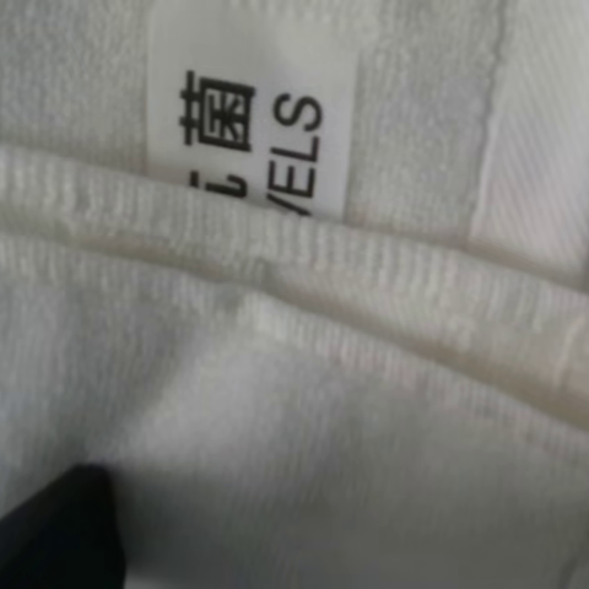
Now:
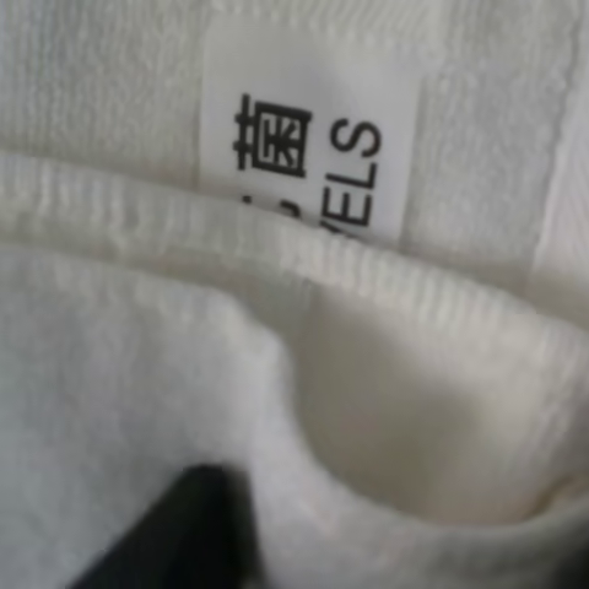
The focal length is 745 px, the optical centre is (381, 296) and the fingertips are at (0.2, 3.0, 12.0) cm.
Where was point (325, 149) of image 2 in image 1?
[269, 123]
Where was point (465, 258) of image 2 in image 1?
[408, 225]
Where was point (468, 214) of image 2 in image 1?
[408, 183]
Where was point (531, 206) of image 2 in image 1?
[467, 175]
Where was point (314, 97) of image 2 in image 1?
[257, 73]
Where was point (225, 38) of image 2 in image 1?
[168, 17]
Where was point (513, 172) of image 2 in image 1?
[448, 143]
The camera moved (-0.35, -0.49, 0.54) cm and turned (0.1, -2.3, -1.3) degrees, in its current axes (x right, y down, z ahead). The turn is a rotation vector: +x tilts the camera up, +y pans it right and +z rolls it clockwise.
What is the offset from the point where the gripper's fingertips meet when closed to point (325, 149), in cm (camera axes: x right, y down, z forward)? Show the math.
Same point in image 1: (269, 123)
Lens distortion: small
Without the rotation = (269, 123) rotated by (-0.1, 2.3, 1.3) degrees = (303, 123)
Parallax in y = 123 − 149 = -26 px
Pixels from centre = 123 − 296 = -173 px
Depth = (focal length × move down − pixels from centre × move ahead) / parallax = (745 × (-0.49) − (-173) × 0.54) / (-26) = (-365.05 − (-93.42)) / (-26) = -271.63 / (-26) = 10.4 cm
Right of the camera = (x − centre x) × depth / focal length = (325 − 381) × 10.4 / 745 = -0.8 cm
Down from the camera = (y − centre y) × depth / focal length = (149 − 296) × 10.4 / 745 = -2.1 cm
Offset = (right, down, depth) − fingertips = (-0.8, -2.1, 10.4) − (0.2, 3.0, 12.0) = (-1.0, -5.1, -1.6) cm
If I closed now, would that point be between the fingertips? no
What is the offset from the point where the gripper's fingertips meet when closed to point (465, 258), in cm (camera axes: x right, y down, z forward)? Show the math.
Same point in image 1: (408, 225)
Lens distortion: small
Without the rotation = (408, 225) rotated by (-0.1, 2.3, 1.3) degrees = (440, 227)
Parallax in y = 227 − 258 = -31 px
Pixels from centre = 227 − 296 = -69 px
Depth = (focal length × move down − pixels from centre × move ahead) / parallax = (745 × (-0.49) − (-69) × 0.54) / (-31) = (-365.05 − (-37.26)) / (-31) = -327.79 / (-31) = 10.6 cm
Right of the camera = (x − centre x) × depth / focal length = (465 − 381) × 10.6 / 745 = 1.2 cm
Down from the camera = (y − centre y) × depth / focal length = (258 − 296) × 10.6 / 745 = -0.5 cm
Offset = (right, down, depth) − fingertips = (1.2, -0.5, 10.6) − (0.2, 3.0, 12.0) = (1.0, -3.5, -1.4) cm
If I closed now, would that point be between the fingertips? no
